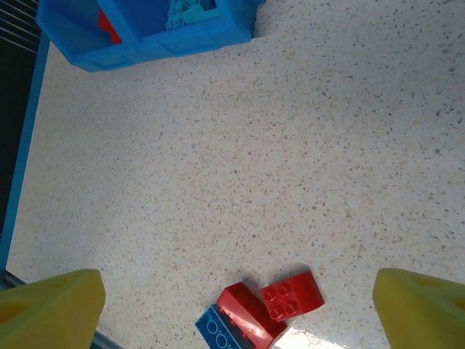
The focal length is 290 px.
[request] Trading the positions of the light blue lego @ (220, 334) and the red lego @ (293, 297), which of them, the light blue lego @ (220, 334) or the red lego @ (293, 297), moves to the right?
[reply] The light blue lego
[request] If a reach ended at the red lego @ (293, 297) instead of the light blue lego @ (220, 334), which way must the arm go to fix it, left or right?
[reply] Left
